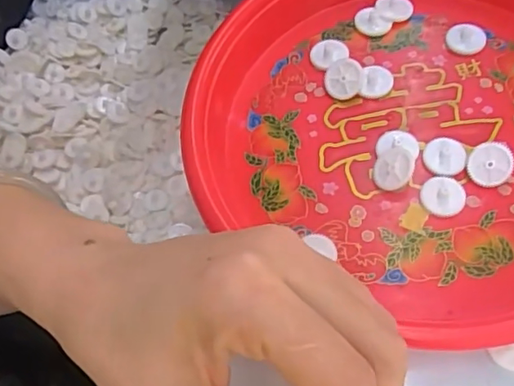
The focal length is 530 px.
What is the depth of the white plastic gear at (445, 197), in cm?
26.7
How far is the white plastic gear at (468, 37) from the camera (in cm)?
30.6
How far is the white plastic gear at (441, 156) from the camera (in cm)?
27.5
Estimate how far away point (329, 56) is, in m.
0.307
